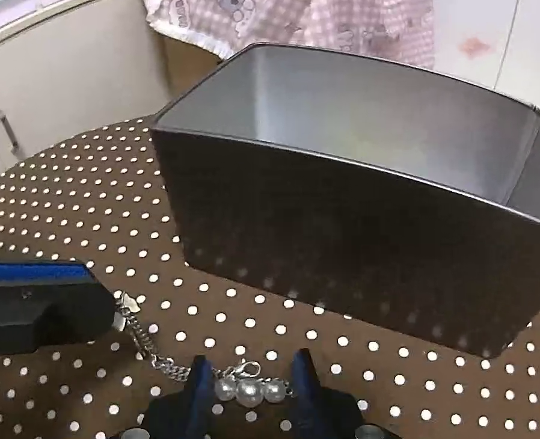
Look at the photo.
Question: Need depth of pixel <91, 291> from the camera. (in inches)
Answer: 3.4 in

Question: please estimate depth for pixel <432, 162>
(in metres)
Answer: 0.180 m

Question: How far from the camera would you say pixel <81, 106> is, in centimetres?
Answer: 72.5 cm

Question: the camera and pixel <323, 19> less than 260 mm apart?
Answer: no

